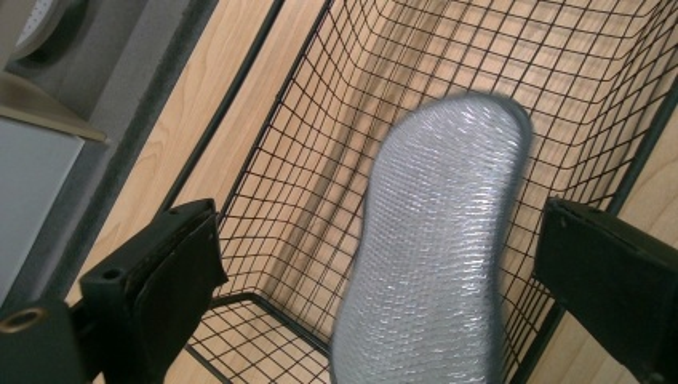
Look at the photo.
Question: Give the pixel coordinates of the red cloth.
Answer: Not in the image.

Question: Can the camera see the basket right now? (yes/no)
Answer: Yes.

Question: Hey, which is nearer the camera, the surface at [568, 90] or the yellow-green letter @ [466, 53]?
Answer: Not in the image.

